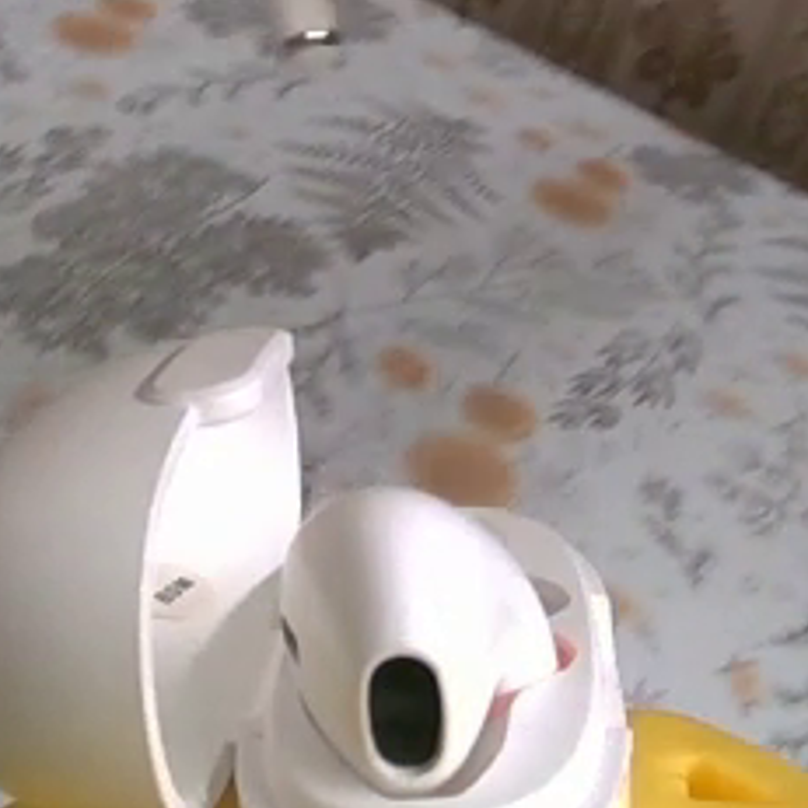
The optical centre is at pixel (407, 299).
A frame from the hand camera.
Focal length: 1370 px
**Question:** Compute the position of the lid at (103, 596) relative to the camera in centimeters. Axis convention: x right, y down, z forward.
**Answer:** [-1.4, 1.4, 6.4]

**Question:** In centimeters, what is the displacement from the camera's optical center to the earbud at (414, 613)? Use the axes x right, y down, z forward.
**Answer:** [0.0, 1.5, 6.5]

